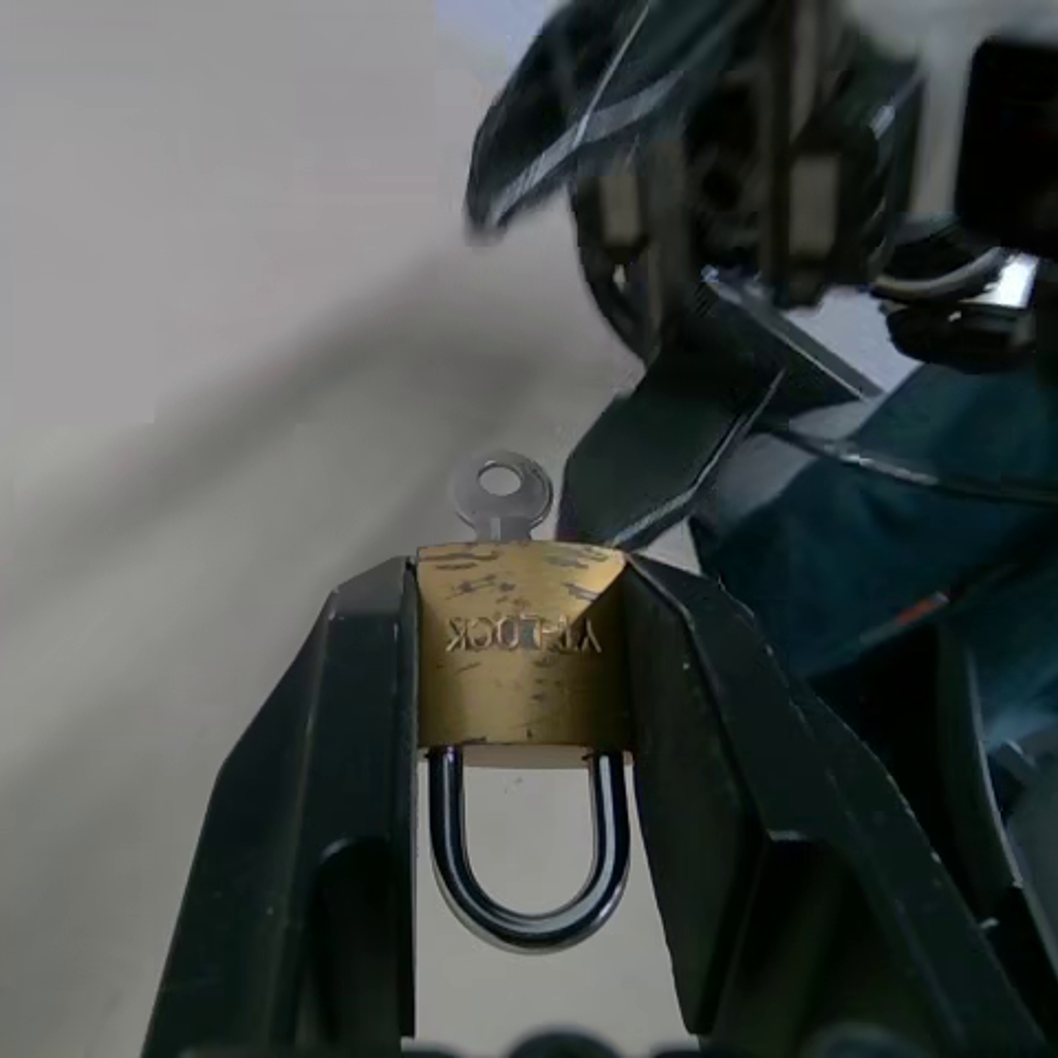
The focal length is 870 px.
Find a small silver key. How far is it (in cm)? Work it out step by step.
Pixel: (503, 492)
Edges: (452, 495), (552, 495)
Apparent size = 552 - 452 = 100 px
Actual size: about 1.3 cm
Distance from the camera = focal length * actual size / apparent size = 870 * 1.3 / 100 = 11.3 cm
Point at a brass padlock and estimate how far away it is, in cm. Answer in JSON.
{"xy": [519, 657], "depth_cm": 8.9}
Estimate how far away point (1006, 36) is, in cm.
14.4
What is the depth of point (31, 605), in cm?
21.5
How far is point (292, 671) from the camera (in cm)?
7.7
